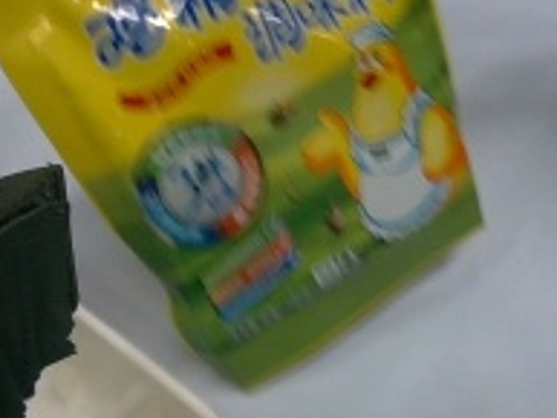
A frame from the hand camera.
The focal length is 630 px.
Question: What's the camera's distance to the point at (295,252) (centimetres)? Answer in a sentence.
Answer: The depth of the point at (295,252) is 22.5 cm.

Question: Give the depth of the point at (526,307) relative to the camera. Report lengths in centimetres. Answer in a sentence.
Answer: The camera depth at the point at (526,307) is 26.0 cm.

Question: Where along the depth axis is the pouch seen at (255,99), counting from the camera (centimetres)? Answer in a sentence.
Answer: The depth of the pouch seen at (255,99) is 20.4 cm.

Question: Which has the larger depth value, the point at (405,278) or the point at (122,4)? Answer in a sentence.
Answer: Of the pair the point at (405,278) and the point at (122,4), the one farther out is the point at (405,278).

